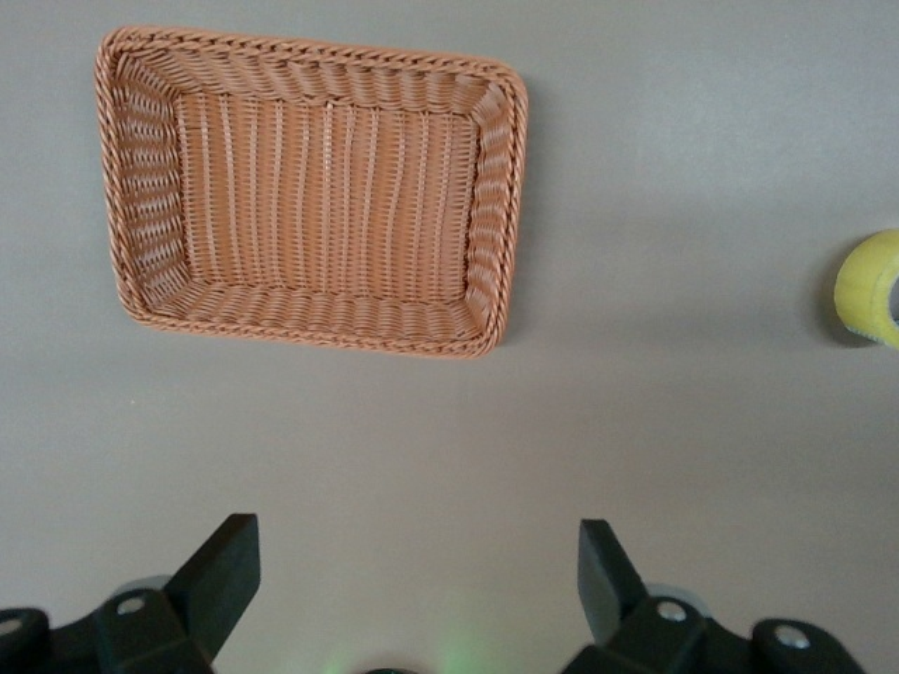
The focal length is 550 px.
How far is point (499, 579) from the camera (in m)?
0.632
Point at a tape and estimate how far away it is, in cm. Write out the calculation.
Position in the image: (865, 294)
Opposite edges: (866, 240), (866, 336)
Span in pixels = 336 - 240 = 96 px
Real span: about 8.9 cm
Depth = focal length * real span / span in pixels = 550 * 8.9 / 96 = 51.0 cm
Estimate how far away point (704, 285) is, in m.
0.530
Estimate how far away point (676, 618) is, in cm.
10.2
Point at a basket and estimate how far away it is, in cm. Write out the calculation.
Position in the image: (311, 193)
Opposite edges: (104, 173), (517, 212)
Span in pixels = sqrt((517 - 104)^2 + (212 - 173)^2) = 415 px
Real span: about 34.6 cm
Depth = focal length * real span / span in pixels = 550 * 34.6 / 415 = 45.9 cm
